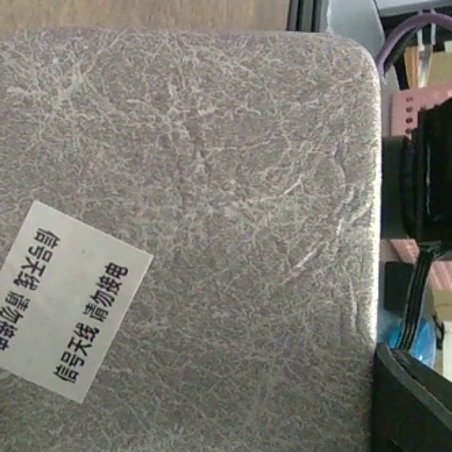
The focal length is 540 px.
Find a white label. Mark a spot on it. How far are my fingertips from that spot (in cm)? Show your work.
Where the fingertips would meet: at (180, 384), depth ≈ 9.5 cm
White label: at (68, 319), depth ≈ 8.4 cm
Ahead = object depth - fingertip depth = 8.4 - 9.5 = -1.1 cm
Right of the fingertips ≈ -1.8 cm
Down from the fingertips ≈ -1.4 cm
Total distance = sqrt(ahead^2 + right^2 + down^2) = sqrt((-1.1)^2 + (-1.8)^2 + (-1.4)^2) = 2.5 cm
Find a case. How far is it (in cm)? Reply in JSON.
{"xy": [172, 199], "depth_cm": 8.3}
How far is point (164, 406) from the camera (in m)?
0.08
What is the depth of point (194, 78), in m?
0.08
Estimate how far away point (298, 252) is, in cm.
8.3
